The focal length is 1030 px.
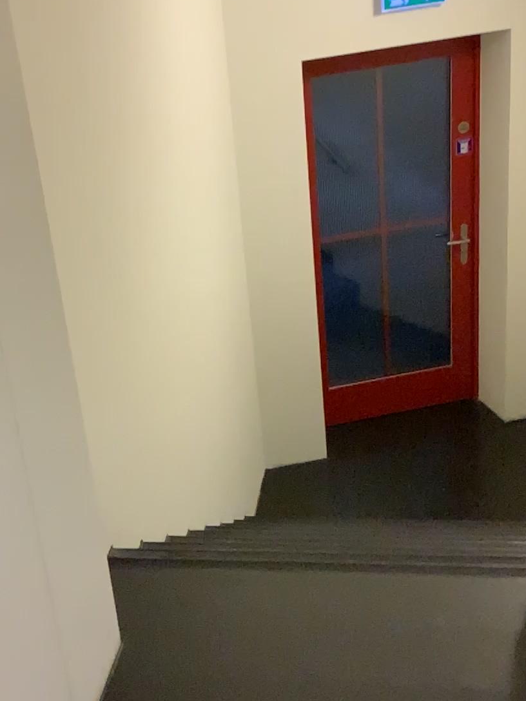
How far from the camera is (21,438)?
5.12 feet

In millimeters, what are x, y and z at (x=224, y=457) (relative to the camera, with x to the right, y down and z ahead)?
(-158, 438, 4189)

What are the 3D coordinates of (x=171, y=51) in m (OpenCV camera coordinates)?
(-0.31, -1.02, 3.48)

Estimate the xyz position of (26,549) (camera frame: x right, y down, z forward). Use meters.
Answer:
(-0.36, 0.31, 1.56)

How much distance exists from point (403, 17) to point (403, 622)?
340 centimetres

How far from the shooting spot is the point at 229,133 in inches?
182

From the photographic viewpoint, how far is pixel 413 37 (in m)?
4.81

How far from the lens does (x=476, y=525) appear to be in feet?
7.81

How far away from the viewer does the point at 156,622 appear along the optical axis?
209cm

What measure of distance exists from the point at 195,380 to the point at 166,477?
724 millimetres

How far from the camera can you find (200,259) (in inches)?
157

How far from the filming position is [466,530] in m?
2.29

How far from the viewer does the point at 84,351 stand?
2.42 m

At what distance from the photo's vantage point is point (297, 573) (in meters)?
2.23

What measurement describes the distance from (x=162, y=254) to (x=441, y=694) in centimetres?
181
